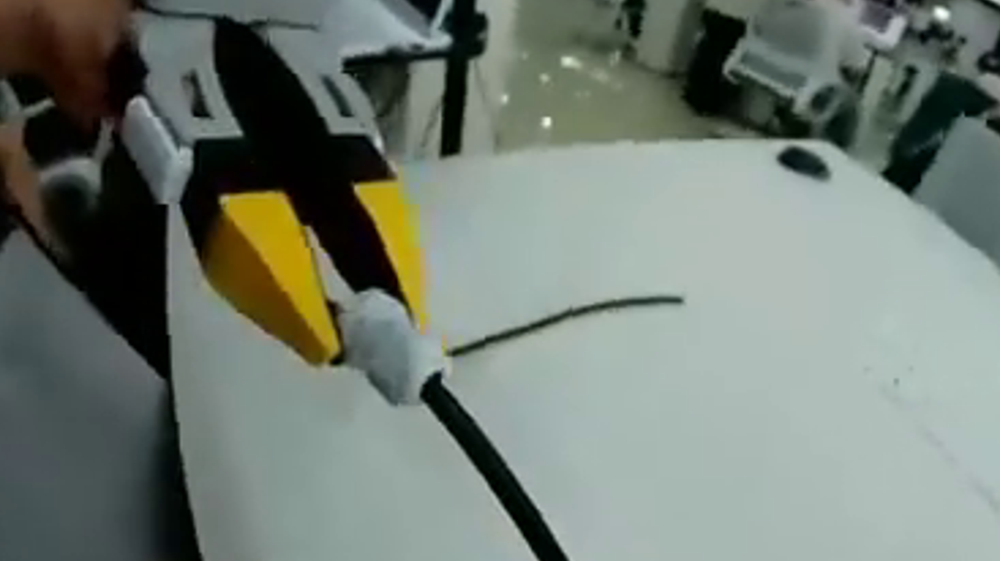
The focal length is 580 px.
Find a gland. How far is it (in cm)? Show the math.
Pixel: (388, 352)
Opposite edges: (360, 373), (408, 317)
Apparent span = √((408 − 360)² + (373 − 317)²) = 74 px
True span ≈ 1.9 cm
Distance from the camera = focal length × true span ÷ apparent span = 580 × 1.9 ÷ 74 = 14.9 cm
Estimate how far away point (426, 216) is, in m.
0.574
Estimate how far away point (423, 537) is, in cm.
31.2
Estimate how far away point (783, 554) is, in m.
0.343
